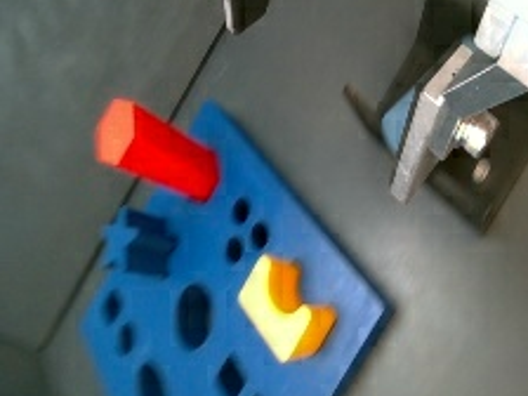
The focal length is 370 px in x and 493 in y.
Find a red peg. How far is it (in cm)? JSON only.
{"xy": [133, 140], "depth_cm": 26.2}
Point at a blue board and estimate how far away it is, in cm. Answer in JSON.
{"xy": [185, 373], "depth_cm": 32.1}
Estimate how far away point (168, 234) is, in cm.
35.4
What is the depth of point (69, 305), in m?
0.47
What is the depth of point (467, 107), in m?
0.10
